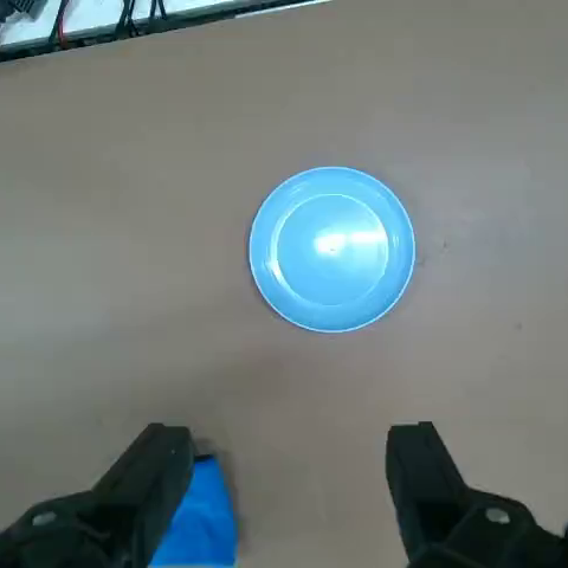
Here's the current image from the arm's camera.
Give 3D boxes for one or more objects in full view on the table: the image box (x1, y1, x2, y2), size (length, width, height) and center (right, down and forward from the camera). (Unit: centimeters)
blue plate: [250, 167, 415, 333]; [19.3, 19.2, 1.8]; [5.8, -4.1, 55.8] cm

